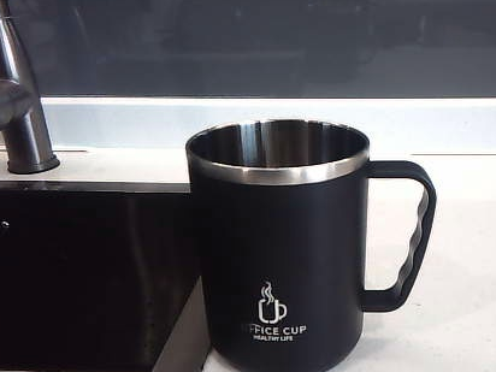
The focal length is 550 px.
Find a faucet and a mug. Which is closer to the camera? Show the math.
Faucet: at (4, 105), depth ≈ 49.3 cm
Mug: at (277, 184), depth ≈ 22.7 cm
Depths: 22.7 < 49.3
Closer: mug
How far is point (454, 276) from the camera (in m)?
0.362
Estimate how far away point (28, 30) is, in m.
0.571
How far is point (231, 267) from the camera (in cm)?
25.0
